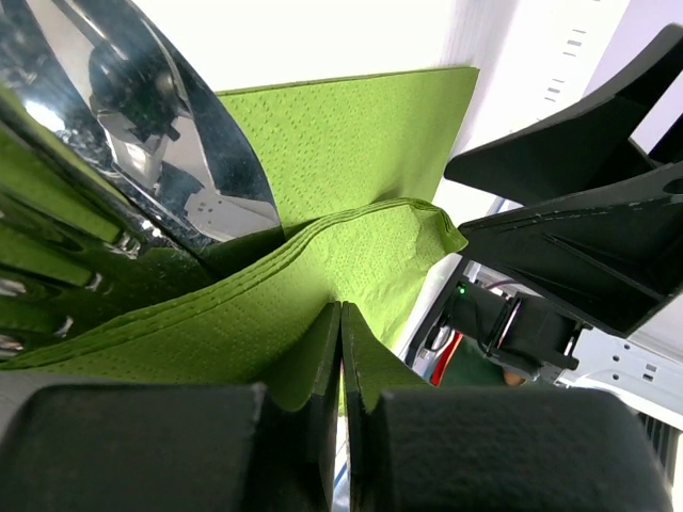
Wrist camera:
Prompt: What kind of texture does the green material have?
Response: Small embossed dots

Prompt: What is the depth value of point (90,241), in inches?
Response: 2.5 in

Prompt: What is the distance between the camera and the point at pixel (181,143), in inches?
Response: 2.7 in

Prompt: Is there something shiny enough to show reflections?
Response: Yes, the metal object at the upper left shows reflections.

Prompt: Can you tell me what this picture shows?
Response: A close-up from a gripper's camera shows green, napkin-like sheets with a shiny, reflective metal object on the left, over a white surface with black robotic parts nearby.

Prompt: How far does the camera sit from point (137,281), in inches?
Response: 2.9 in

